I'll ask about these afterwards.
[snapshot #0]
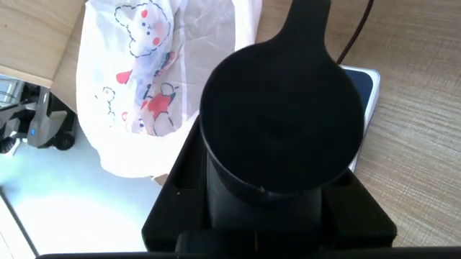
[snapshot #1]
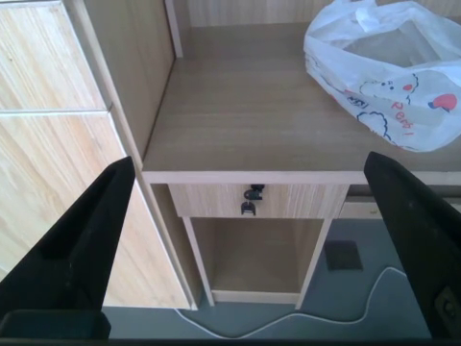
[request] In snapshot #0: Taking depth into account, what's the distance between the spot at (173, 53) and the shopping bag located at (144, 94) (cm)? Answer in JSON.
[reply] {"result_cm": 8.1}
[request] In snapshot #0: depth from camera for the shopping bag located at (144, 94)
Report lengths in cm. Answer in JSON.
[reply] {"result_cm": 37.7}
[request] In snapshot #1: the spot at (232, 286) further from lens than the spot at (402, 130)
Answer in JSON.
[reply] {"result": true}
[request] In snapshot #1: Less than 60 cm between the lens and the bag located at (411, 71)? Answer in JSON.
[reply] {"result": true}
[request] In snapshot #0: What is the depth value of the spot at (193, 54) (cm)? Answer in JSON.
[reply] {"result_cm": 36.3}
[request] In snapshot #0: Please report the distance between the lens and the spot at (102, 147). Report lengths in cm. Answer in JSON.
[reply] {"result_cm": 27.2}
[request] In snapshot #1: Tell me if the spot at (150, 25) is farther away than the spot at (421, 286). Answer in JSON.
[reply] {"result": true}
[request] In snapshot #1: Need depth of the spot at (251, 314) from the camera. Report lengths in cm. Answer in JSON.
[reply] {"result_cm": 95.3}
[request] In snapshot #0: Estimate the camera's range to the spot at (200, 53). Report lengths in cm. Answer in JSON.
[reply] {"result_cm": 35.7}
